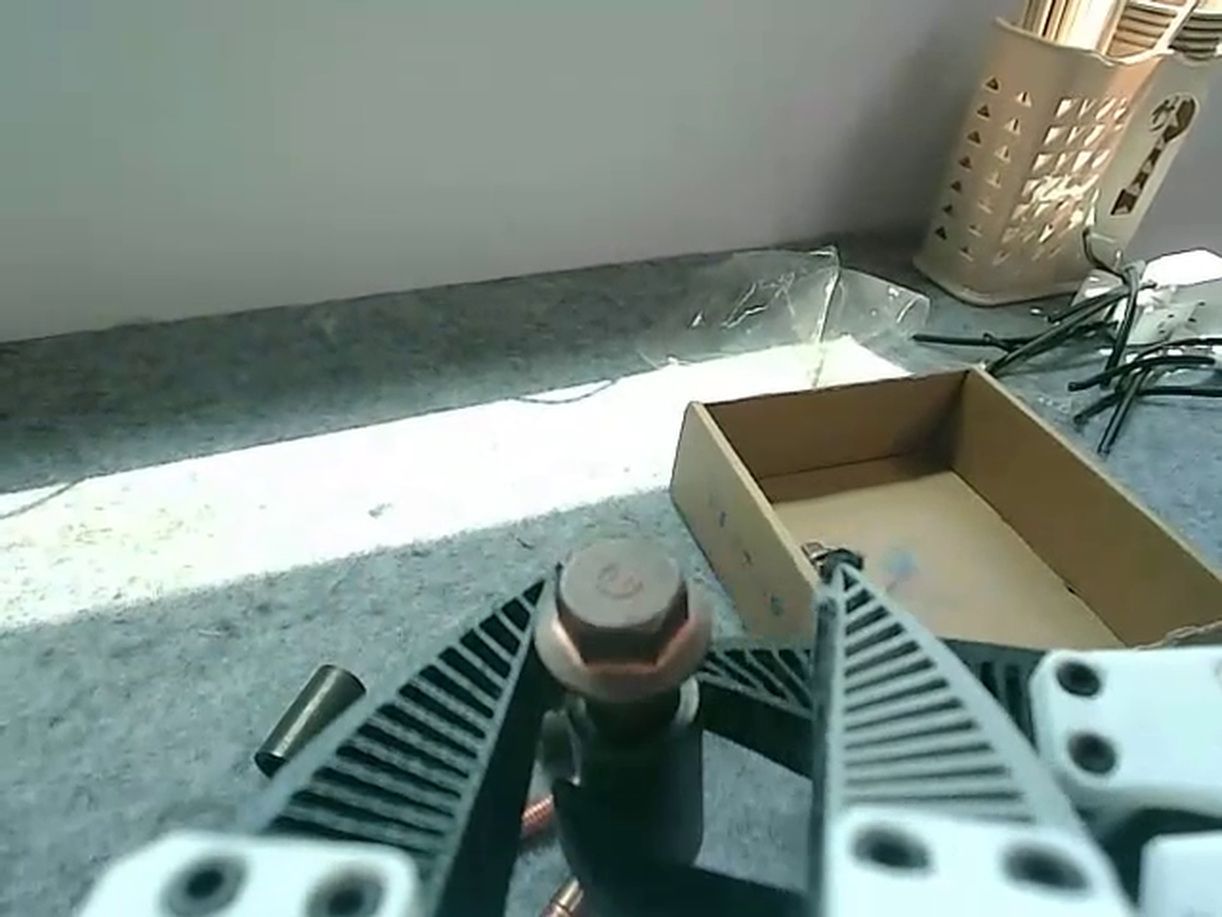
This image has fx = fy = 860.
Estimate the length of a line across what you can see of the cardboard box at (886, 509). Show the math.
Actual size ≈ 17.7 cm
Edges: (678, 509), (1142, 509)
Size in the image = 1142 - 678 = 464 px
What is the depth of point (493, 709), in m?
0.10
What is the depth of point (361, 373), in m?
0.43
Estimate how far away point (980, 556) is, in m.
0.37
